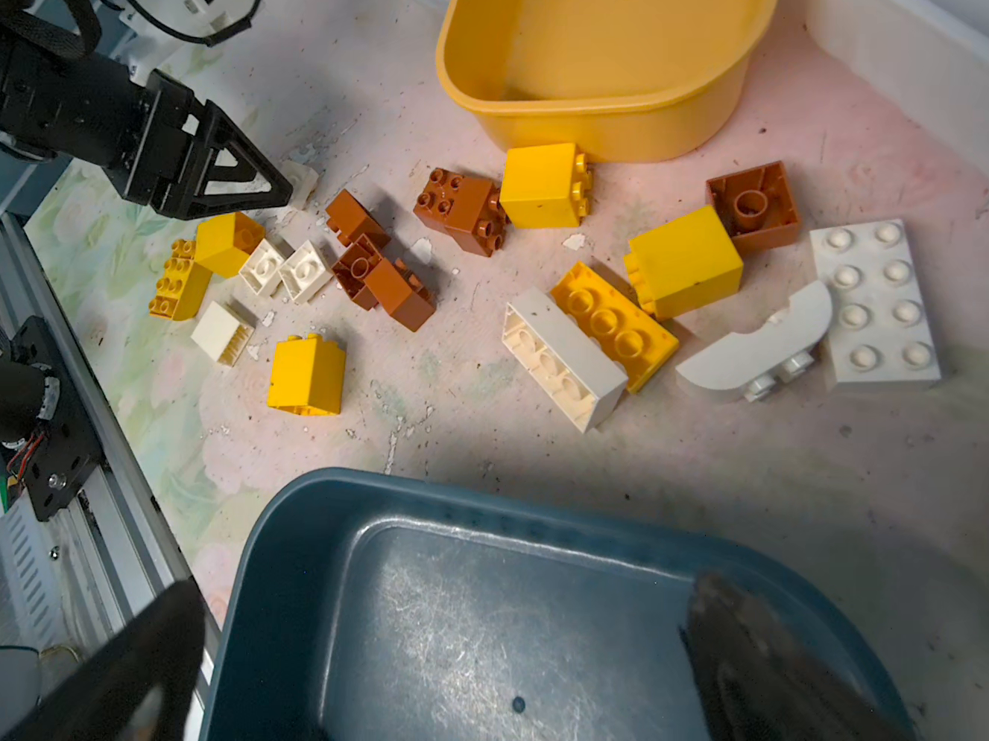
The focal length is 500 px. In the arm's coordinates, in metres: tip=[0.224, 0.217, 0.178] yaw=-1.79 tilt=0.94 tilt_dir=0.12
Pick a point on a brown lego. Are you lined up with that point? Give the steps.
Brown lego: pixel (749, 196)
Going straight down, the gripper lands at: (579, 566)
Gap right in the picture: about 0.098 m
Gap up in the picture: about 0.147 m
Picture right, in the arm's axes = (cos(yaw), sin(yaw)) = (cos(-1.79), sin(-1.79)) = (-0.217, -0.976)
Picture up, in the arm's axes = (-sin(yaw), cos(yaw)) = (0.976, -0.217)
Move = gap right * picture right + gap up * picture up = 0.098 * (-0.217, -0.976) + 0.147 * (0.976, -0.217) = (0.122, -0.128) m
Target = tip + move = (0.224, 0.217) + (0.122, -0.128) = (0.346, 0.089) m
Distance to move = sqrt(0.122^2 + (-0.128)^2) = 0.177 m
Lined up (within 0.02 m)? 0.177 >= 0.02, so no
